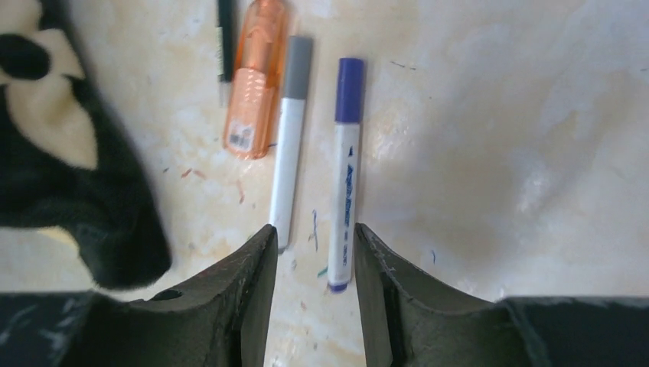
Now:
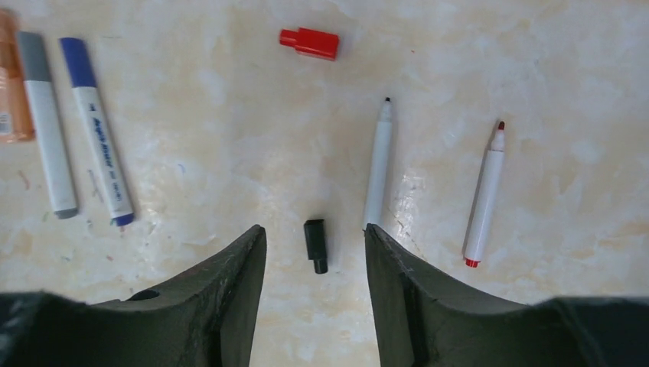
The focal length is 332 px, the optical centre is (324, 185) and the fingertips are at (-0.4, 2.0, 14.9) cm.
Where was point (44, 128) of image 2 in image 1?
[286, 155]
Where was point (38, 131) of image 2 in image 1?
[277, 157]
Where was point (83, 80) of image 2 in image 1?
[350, 116]
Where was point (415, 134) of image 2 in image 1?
out of view
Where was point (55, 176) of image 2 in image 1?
[280, 209]
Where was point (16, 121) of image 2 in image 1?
[257, 137]
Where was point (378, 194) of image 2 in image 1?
out of view
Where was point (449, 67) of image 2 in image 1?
out of view
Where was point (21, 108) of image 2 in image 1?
[265, 122]
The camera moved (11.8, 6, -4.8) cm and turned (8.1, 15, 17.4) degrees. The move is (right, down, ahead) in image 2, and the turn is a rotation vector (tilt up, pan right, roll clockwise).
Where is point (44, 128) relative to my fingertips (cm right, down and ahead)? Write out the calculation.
Match in image 1: (286, 155)
Lens distortion: small
Corrected for the turn = (286, 155) rotated by (-8.1, -15, -17.4) degrees = (194, 229)
Shift in x = 194 - 44 = 150 px
Pixels from centre = 194 - 324 = -130 px
Depth = (focal length * move right - pixels from centre * move ahead) / shift = (332 * 11.8 - (-130) * (-4.8)) / 150 = (3917.6 - 624) / 150 = 3293.6 / 150 = 22.0 cm
Right of the camera ~ -18.9 cm
Down from the camera ~ -3.9 cm
From the fingertips = (right, down, depth) - fingertips = (-18.9, -3.9, 22.0) - (-0.4, 2.0, 14.9) = (-18.5, -5.9, 7.1) cm
Would closing now pinch that exact spot? no
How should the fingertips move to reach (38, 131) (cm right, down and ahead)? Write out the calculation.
Match in image 1: (277, 157)
Lens distortion: small
Corrected for the turn = (277, 157) rotated by (-8.1, -15, -17.4) degrees = (184, 234)
Shift in x = 184 - 38 = 146 px
Pixels from centre = 184 - 324 = -140 px
Depth = (focal length * move right - pixels from centre * move ahead) / shift = (332 * 11.8 - (-140) * (-4.8)) / 146 = (3917.6 - 672) / 146 = 3245.6 / 146 = 22.2 cm
Right of the camera ~ -19.4 cm
Down from the camera ~ -3.7 cm
From the fingertips = (right, down, depth) - fingertips = (-19.4, -3.7, 22.2) - (-0.4, 2.0, 14.9) = (-19.0, -5.7, 7.3) cm
Would closing now pinch that exact spot? no
